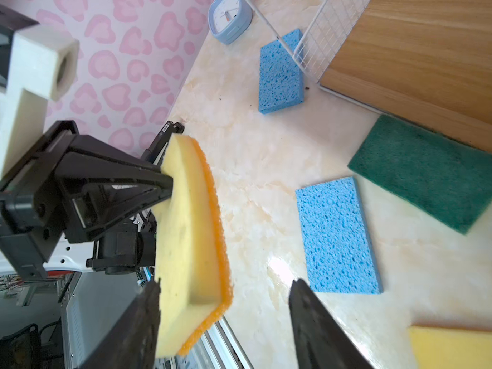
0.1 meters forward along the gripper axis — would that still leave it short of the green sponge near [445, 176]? yes
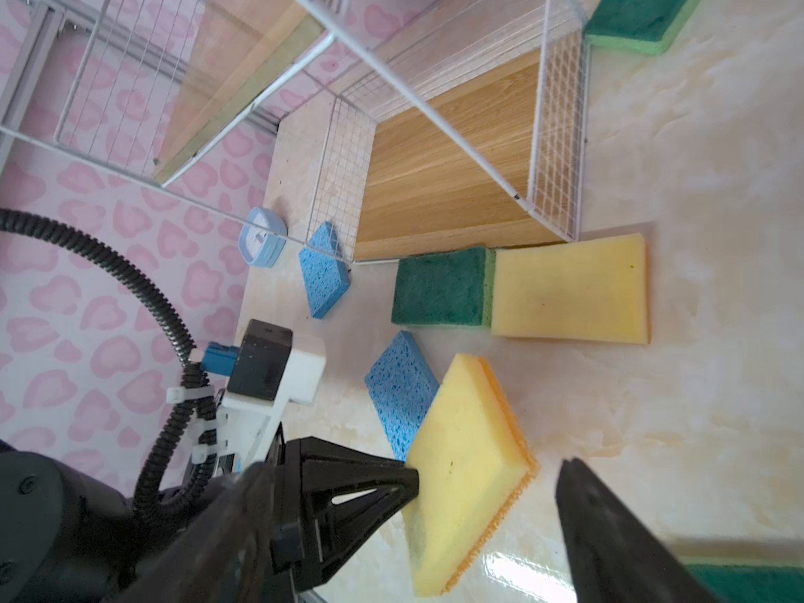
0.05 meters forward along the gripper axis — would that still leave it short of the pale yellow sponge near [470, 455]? yes
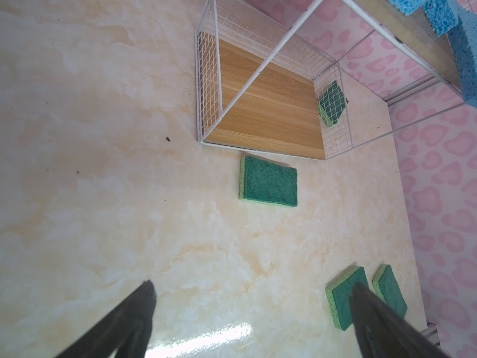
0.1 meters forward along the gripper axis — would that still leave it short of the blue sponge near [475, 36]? yes
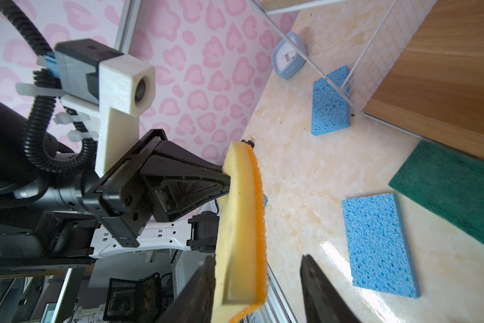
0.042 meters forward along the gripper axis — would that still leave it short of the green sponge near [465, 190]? yes
